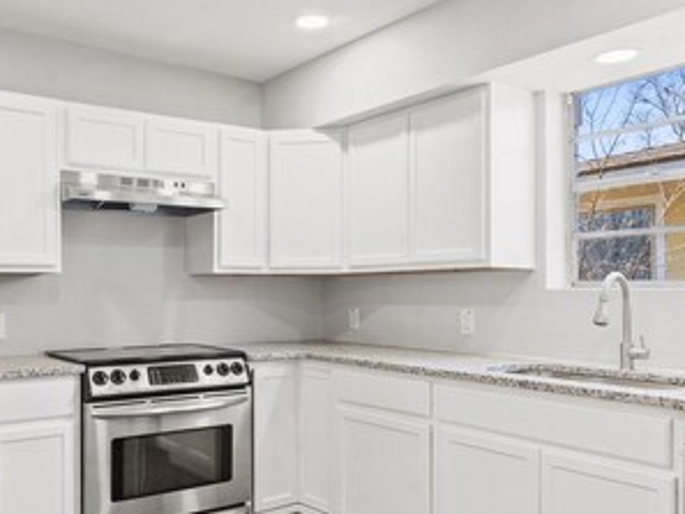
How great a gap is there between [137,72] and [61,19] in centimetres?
61

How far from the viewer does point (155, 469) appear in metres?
3.16

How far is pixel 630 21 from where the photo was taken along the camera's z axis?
2.57 m

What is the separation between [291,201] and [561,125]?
147cm

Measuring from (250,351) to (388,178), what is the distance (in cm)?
115

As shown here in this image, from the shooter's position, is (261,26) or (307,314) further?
(307,314)

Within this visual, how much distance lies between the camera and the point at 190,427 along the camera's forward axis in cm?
324

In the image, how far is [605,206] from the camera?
3.28 m

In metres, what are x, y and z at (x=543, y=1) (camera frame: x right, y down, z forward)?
(0.77, -0.99, 2.86)

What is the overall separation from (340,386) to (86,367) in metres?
1.18

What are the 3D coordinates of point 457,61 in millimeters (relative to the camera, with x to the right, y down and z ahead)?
(497, -855, 3206)

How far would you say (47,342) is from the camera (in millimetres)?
3561

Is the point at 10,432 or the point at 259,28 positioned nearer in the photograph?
the point at 10,432

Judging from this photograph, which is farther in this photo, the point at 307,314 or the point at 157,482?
the point at 307,314

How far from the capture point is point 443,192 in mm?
3424

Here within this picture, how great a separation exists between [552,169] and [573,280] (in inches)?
20.5

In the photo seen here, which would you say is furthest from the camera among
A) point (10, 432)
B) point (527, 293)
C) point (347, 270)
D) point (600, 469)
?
point (347, 270)

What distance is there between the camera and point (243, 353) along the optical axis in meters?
3.49

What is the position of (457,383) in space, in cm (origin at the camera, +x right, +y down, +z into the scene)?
(45, 50, 284)

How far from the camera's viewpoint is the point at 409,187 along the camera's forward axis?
3616 millimetres

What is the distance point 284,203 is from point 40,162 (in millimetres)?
1325

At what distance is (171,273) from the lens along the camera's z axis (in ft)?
13.3

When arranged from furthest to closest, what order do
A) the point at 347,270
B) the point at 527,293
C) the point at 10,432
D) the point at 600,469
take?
the point at 347,270 > the point at 527,293 > the point at 10,432 > the point at 600,469
